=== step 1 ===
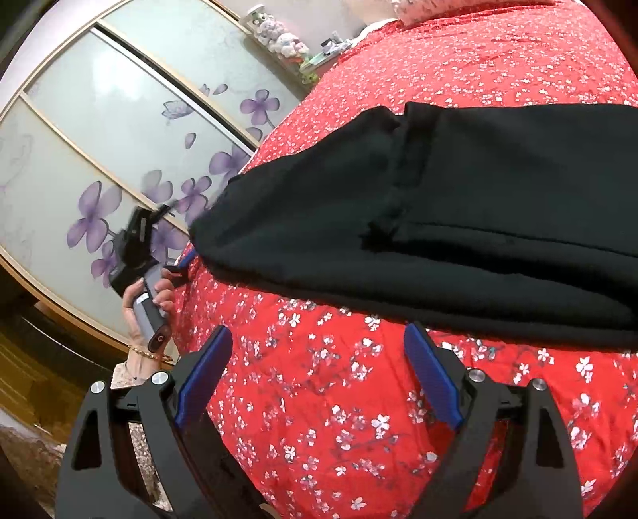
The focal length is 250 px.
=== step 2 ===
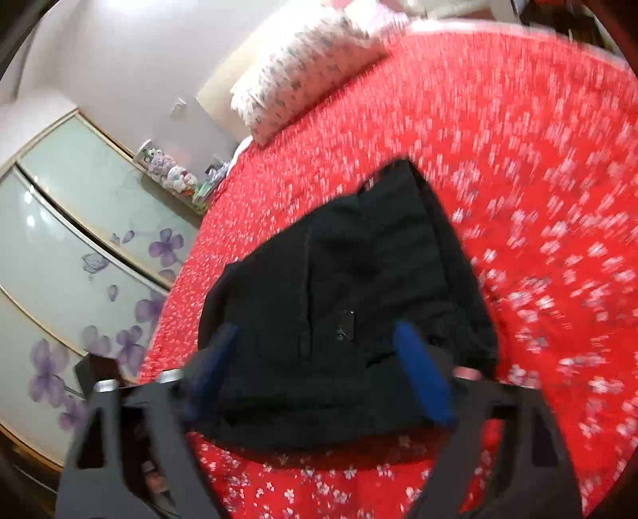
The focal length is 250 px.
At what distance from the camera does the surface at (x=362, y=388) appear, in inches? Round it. 5
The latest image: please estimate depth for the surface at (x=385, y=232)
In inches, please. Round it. 7
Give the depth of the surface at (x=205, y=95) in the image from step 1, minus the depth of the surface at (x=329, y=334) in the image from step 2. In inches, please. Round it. 46
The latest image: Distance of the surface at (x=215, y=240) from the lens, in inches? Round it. 28
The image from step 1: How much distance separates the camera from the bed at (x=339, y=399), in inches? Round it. 5
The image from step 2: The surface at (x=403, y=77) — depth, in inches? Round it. 18
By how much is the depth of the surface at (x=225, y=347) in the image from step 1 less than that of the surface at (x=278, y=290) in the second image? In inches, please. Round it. 5
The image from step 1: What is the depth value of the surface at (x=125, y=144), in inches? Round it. 42
